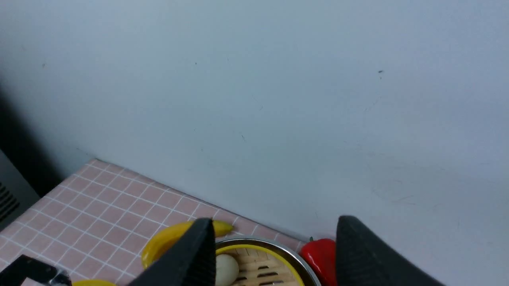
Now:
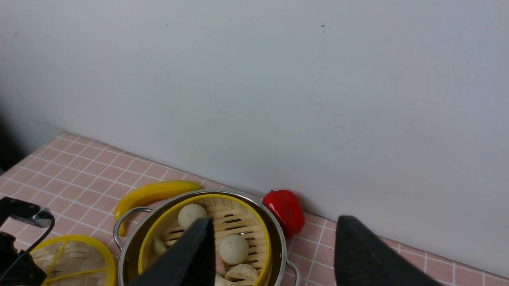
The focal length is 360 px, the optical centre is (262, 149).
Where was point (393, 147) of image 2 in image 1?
[461, 208]
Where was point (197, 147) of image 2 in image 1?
[228, 185]
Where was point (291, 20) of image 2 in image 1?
[337, 63]
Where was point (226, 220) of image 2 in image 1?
[261, 273]
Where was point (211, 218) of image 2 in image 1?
[243, 270]
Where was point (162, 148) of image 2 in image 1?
[192, 182]
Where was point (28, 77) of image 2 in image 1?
[57, 106]
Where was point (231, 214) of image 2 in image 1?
[266, 266]
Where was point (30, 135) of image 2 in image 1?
[63, 158]
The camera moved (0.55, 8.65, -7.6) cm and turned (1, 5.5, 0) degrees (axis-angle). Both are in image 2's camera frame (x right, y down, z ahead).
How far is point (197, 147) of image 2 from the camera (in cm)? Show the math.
In image 1: (228, 185)
Lens distortion: small
Corrected for the turn = (228, 185) rotated by (-1, -5.5, 0) degrees = (193, 192)
Parallax in y = 192 - 147 = 45 px
Pixels from centre = 192 - 149 = 43 px
Depth = (focal length · move down - pixels from centre · move ahead) / parallax = (360 · 8.65 - 43 · (-7.6)) / 45 = (3114 - (-326.8)) / 45 = 3440.8 / 45 = 76.5 cm
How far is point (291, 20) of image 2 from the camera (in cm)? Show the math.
In image 1: (337, 63)
Lens distortion: small
Corrected for the turn = (337, 63) rotated by (-1, -5.5, 0) degrees = (301, 71)
Parallax in y = 71 - 20 = 51 px
Pixels from centre = 71 - 149 = -78 px
Depth = (focal length · move down - pixels from centre · move ahead) / parallax = (360 · 8.65 - (-78) · (-7.6)) / 51 = (3114 - 592.8) / 51 = 2521.2 / 51 = 49.4 cm
